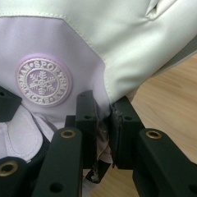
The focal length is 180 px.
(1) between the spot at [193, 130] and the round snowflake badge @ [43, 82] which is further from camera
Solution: The spot at [193, 130]
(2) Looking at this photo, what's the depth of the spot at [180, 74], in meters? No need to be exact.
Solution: 0.31 m
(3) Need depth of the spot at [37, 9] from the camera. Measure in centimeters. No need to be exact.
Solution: 8 cm
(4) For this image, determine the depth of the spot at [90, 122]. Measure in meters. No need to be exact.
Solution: 0.07 m
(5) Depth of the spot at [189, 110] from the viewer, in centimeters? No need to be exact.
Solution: 27 cm
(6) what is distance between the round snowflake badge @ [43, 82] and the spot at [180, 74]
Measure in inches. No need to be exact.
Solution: 11 in
